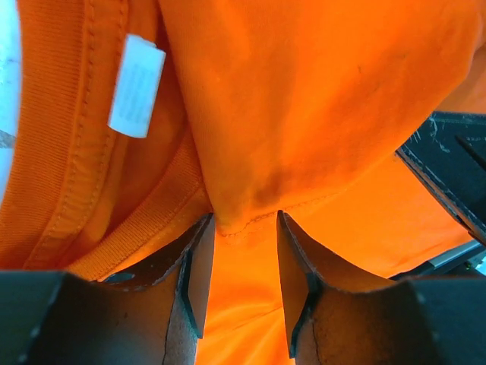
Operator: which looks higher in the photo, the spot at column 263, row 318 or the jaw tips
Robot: the jaw tips
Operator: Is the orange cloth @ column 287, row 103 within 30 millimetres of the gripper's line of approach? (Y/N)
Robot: N
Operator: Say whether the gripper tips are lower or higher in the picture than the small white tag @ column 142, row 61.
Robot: lower
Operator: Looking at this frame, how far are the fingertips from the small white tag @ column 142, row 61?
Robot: 89 millimetres
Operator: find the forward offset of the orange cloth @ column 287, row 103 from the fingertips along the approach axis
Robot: 30 millimetres
